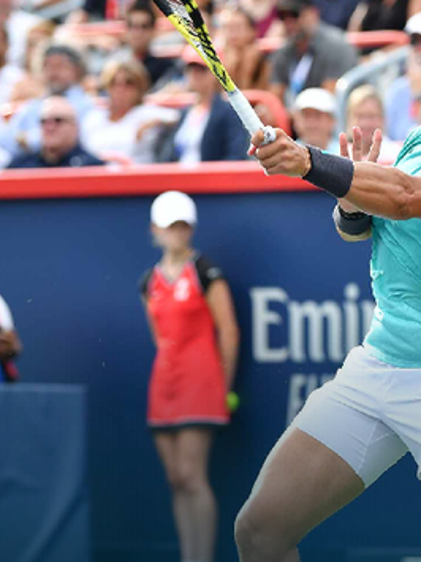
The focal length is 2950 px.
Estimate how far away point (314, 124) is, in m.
15.414
